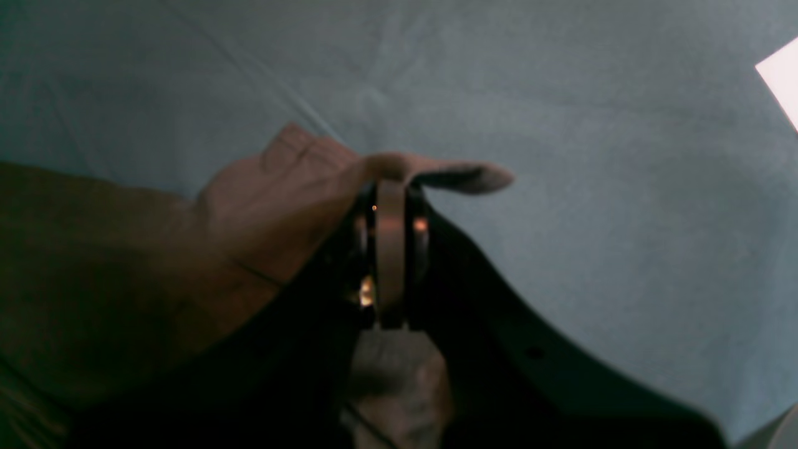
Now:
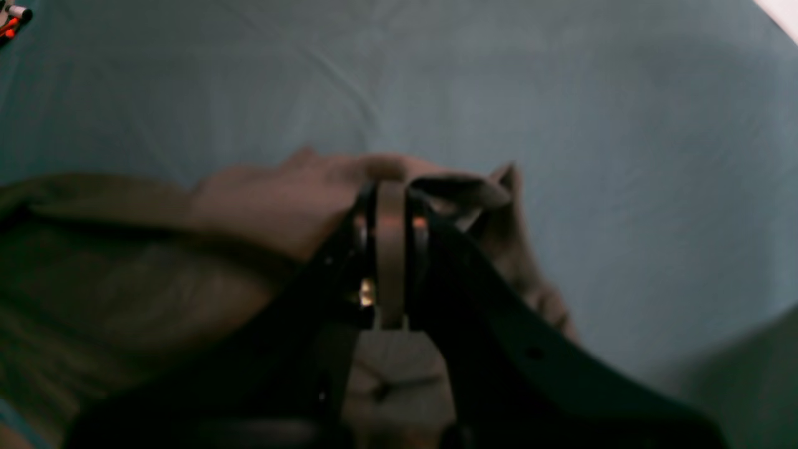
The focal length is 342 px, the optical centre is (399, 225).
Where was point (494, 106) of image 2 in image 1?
[498, 206]
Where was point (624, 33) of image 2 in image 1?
[635, 147]
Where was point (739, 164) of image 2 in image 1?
[728, 300]
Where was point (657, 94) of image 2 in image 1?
[661, 218]
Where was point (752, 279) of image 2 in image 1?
[725, 412]
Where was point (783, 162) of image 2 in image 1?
[767, 303]
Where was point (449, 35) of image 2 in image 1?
[455, 118]
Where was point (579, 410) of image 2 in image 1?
on the gripper
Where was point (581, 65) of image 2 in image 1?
[590, 175]
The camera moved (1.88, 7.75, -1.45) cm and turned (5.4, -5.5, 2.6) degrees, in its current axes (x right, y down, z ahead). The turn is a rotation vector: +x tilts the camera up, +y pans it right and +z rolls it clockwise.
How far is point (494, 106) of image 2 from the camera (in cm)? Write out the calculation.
Match in image 1: (498, 206)
Lens distortion: small
Without the rotation = (498, 206) rotated by (-5.4, 5.5, -2.6) degrees = (534, 233)
Parallax in y = 233 - 106 = 127 px
Pixels from centre = 233 - 225 = 8 px
Depth = (focal length · move down - pixels from centre · move ahead) / parallax = (342 · 7.75 - 8 · (-1.45)) / 127 = (2650.5 - (-11.6)) / 127 = 2662.1 / 127 = 21.0 cm
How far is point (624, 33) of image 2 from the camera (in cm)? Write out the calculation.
Match in image 1: (635, 147)
Lens distortion: small
Without the rotation = (635, 147) rotated by (-5.4, 5.5, -2.6) degrees = (678, 164)
Parallax in y = 164 - 33 = 131 px
Pixels from centre = 164 - 225 = -61 px
Depth = (focal length · move down - pixels from centre · move ahead) / parallax = (342 · 7.75 - (-61) · (-1.45)) / 131 = (2650.5 - 88.45) / 131 = 2562.05 / 131 = 19.6 cm
